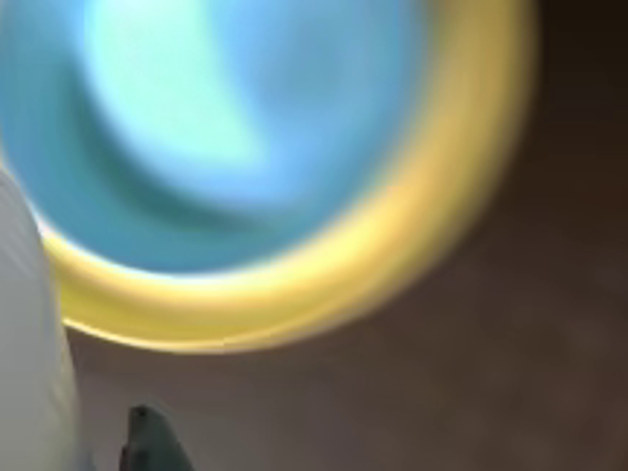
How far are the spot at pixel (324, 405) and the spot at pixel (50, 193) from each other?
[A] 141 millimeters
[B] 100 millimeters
B

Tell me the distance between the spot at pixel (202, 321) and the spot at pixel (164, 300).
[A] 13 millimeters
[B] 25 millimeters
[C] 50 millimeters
A

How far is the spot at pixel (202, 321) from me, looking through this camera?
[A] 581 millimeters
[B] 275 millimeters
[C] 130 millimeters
B

